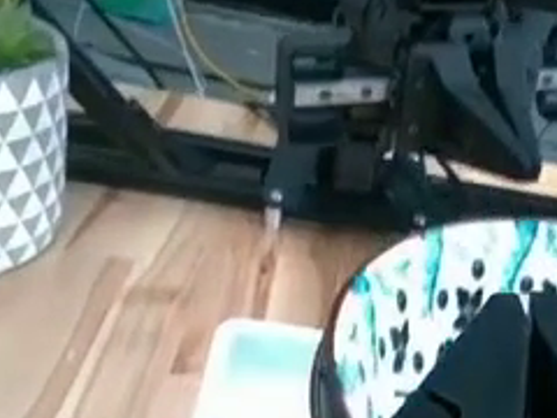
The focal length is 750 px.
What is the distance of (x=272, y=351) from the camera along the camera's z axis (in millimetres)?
230

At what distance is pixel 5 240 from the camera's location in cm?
48.2

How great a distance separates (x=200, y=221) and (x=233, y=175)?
0.051m

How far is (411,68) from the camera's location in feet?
1.147

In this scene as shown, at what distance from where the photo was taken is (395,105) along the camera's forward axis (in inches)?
14.29

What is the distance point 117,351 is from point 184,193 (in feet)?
0.577

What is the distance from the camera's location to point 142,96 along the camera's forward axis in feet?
2.428

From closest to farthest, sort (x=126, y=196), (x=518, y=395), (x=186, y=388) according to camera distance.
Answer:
(x=518, y=395), (x=186, y=388), (x=126, y=196)

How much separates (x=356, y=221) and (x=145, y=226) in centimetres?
15.1

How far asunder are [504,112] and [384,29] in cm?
8.4

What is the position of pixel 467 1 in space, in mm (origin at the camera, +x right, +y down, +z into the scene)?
(94, -104, 362)

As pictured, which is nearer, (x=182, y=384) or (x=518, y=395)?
(x=518, y=395)

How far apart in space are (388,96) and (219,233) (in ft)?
0.735

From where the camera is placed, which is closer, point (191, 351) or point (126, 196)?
point (191, 351)

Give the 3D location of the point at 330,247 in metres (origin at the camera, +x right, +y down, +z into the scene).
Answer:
(0.040, 0.028, 0.559)

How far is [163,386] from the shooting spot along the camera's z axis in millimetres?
425

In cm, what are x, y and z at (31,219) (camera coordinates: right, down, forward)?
(-14.1, 0.6, 48.8)

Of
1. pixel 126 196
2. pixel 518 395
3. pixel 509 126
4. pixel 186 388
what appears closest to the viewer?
pixel 518 395

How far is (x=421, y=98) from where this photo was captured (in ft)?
1.159

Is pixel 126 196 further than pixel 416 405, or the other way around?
pixel 126 196

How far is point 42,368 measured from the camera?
16.89 inches

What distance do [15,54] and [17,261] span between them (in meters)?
0.124

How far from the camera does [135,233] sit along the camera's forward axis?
0.546 meters
